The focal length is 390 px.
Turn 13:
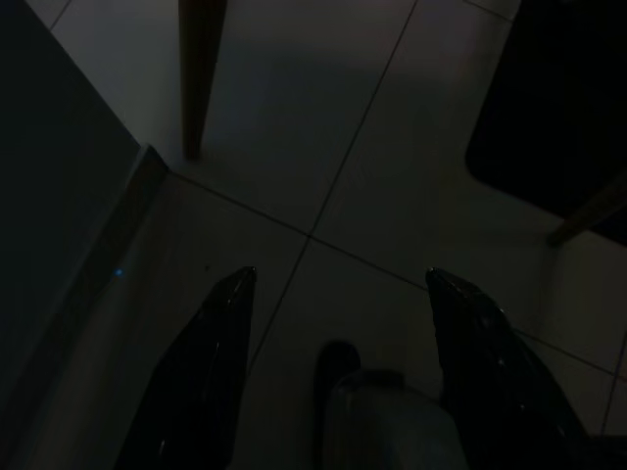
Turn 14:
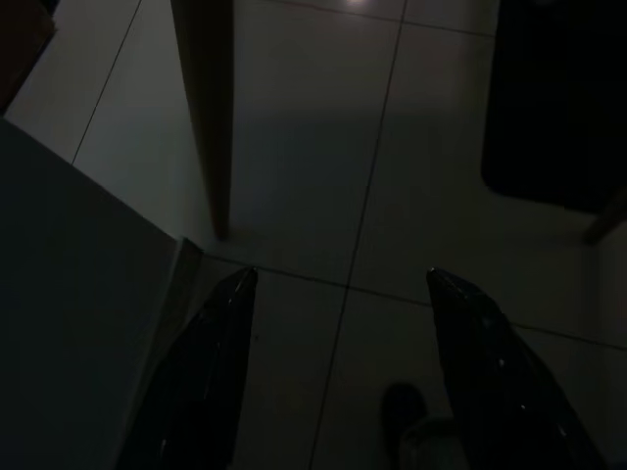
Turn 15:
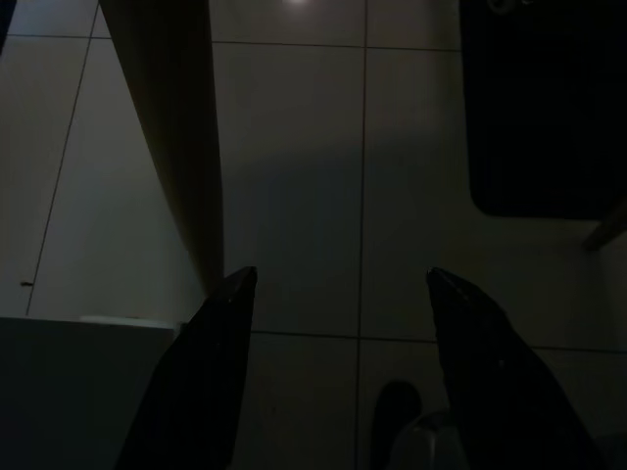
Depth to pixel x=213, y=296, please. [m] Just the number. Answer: 0.100
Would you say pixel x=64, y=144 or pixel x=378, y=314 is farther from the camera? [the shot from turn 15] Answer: pixel x=64, y=144
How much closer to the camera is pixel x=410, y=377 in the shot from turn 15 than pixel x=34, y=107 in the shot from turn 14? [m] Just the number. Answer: 0.183
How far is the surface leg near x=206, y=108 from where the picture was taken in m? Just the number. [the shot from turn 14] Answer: 0.402
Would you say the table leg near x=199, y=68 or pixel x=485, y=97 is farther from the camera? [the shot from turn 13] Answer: pixel x=485, y=97
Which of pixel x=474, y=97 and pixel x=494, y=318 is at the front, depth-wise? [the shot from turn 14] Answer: pixel x=494, y=318
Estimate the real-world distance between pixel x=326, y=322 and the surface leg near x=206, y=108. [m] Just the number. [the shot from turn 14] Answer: 0.432
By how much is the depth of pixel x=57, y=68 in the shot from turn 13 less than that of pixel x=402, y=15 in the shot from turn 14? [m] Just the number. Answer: 0.498
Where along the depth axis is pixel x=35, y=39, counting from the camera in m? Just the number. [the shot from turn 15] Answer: 0.875
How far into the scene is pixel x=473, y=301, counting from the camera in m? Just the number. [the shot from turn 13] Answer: 0.087
